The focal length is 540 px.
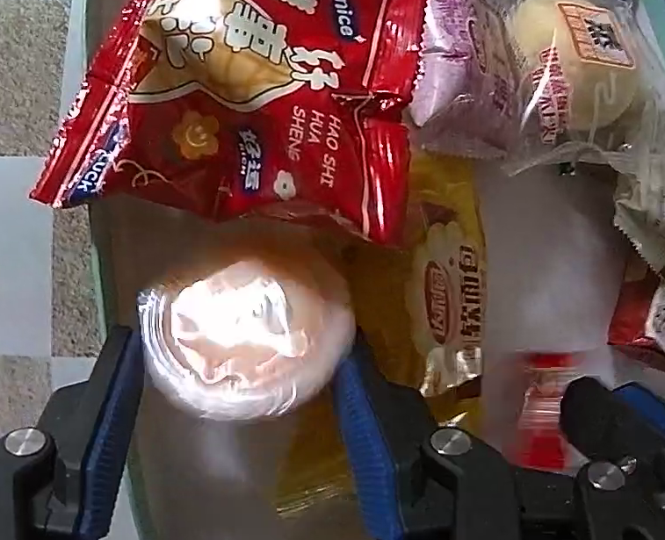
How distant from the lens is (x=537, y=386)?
0.186m

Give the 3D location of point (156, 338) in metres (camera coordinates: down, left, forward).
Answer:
(0.015, 0.037, 0.112)

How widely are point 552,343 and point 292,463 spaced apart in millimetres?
126

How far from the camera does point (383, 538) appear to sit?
0.075 meters

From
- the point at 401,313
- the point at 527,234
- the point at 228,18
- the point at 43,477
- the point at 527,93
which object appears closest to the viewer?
the point at 43,477

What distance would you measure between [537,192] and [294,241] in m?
0.130

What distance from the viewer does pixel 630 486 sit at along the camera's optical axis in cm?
7.3

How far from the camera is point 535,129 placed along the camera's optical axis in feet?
0.547

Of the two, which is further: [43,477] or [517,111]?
[517,111]

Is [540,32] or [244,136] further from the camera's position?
[540,32]

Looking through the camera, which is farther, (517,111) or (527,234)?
(527,234)

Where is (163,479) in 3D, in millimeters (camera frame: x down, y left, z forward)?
(64, 47, 147)

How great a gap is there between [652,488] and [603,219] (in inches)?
6.03

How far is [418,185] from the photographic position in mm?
141

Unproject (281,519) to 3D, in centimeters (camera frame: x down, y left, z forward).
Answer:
(7.9, 1.3, 15.8)

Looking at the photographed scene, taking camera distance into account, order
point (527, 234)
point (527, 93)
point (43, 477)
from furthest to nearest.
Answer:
point (527, 234)
point (527, 93)
point (43, 477)

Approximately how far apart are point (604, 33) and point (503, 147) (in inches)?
2.44

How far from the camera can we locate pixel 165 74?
10.6 cm

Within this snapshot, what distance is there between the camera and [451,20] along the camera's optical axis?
154 mm

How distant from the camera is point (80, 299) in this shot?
146 millimetres

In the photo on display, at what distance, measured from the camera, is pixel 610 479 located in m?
0.075

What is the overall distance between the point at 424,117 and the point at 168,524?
142 mm

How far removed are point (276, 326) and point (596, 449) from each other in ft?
0.318
